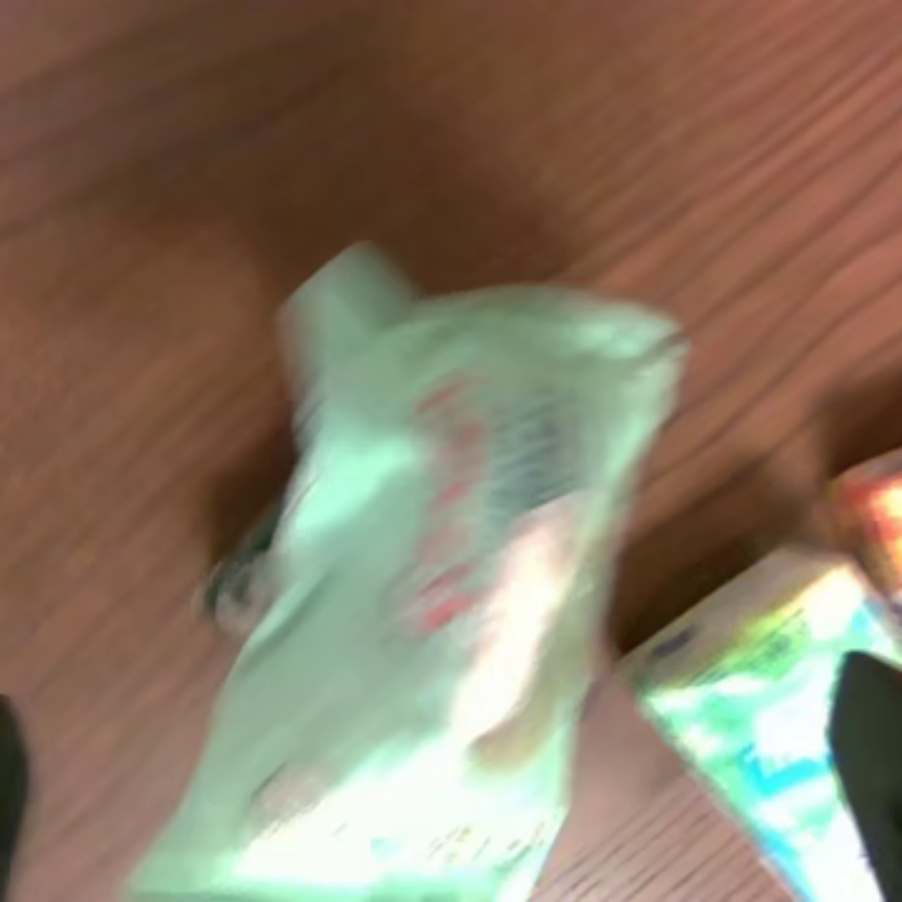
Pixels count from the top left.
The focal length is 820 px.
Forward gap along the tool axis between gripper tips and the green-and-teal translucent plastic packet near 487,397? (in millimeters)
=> roughly 65 mm
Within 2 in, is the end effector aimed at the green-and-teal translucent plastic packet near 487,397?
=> yes
